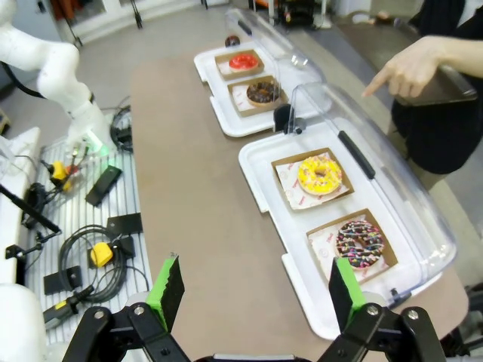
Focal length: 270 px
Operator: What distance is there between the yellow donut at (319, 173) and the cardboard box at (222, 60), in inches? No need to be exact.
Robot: roughly 22 in
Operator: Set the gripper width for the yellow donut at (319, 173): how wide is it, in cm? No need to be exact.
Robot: roughly 9 cm
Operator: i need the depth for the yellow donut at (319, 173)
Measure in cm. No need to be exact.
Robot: roughly 56 cm
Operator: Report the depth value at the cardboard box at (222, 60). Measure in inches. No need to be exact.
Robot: roughly 34 in
